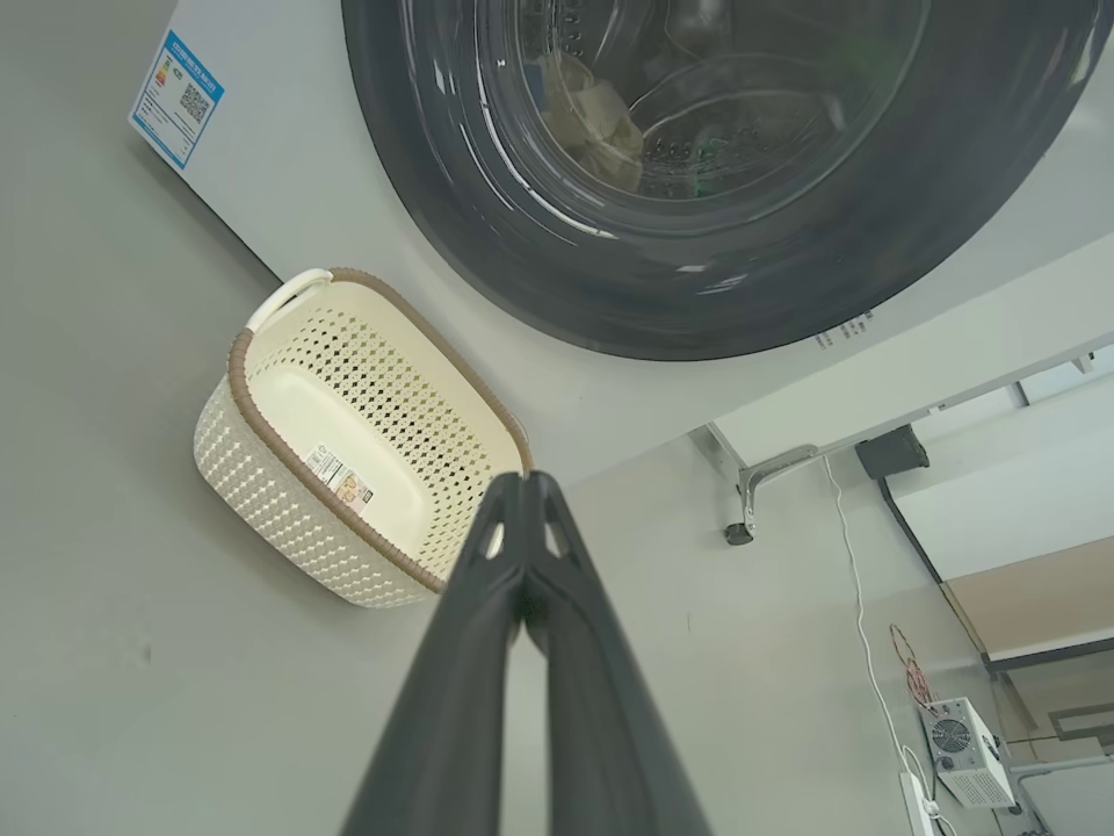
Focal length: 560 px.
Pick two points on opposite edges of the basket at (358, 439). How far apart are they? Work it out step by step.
True span ≈ 23.9 cm
Endpoints: (270, 543), (443, 341)
Apparent span = sqrt((443 - 270)^2 + (543 - 341)^2) = 266 px
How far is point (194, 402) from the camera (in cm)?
47.9
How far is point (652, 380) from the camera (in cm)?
51.9
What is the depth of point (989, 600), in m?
3.614
